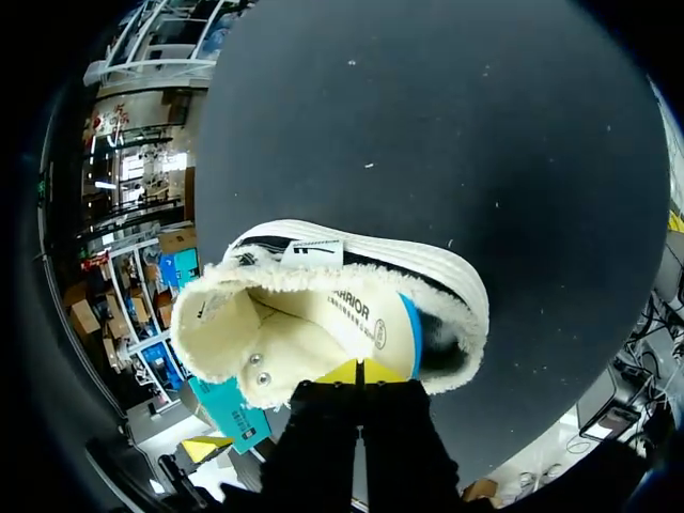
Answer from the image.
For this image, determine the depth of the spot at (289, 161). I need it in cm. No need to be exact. approximately 19 centimetres
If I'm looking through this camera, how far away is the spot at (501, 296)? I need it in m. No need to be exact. approximately 0.11 metres
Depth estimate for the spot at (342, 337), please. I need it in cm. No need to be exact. approximately 14 centimetres
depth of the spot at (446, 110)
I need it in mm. approximately 101 millimetres
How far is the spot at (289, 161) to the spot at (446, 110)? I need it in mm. approximately 147 millimetres
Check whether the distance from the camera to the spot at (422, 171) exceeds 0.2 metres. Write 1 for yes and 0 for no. 0
